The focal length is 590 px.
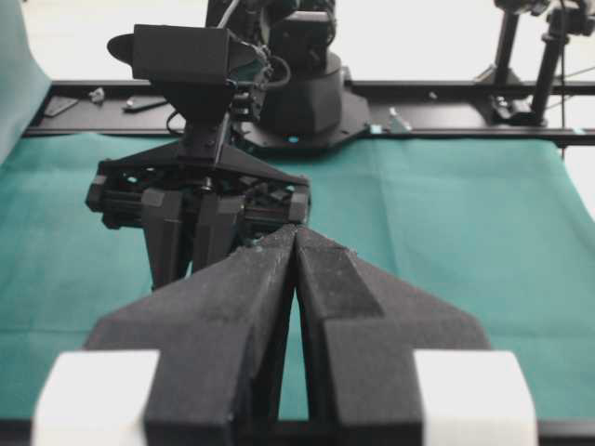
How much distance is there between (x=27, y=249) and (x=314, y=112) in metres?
0.331

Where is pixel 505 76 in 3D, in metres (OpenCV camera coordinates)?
(0.301, -0.196, 0.812)

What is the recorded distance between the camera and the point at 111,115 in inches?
29.13

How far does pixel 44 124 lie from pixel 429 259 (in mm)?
487

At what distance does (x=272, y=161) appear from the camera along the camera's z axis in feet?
2.189

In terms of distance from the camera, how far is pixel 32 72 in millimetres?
736

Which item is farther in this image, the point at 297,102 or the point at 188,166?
the point at 297,102

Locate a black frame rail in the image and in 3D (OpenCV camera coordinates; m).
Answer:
(445, 102), at (0.211, -0.155, 0.786)

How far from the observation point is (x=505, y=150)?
26.57 inches

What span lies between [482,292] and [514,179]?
0.183 metres

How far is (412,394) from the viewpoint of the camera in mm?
52

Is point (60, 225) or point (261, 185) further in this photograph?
point (60, 225)

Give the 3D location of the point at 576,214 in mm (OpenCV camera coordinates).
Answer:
(291, -5, 591)

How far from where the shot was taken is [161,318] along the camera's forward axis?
0.204 feet

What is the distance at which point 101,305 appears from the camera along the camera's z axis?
484 mm

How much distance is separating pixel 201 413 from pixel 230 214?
10.47 inches

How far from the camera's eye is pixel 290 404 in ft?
1.358

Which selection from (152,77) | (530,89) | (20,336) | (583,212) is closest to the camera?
(152,77)
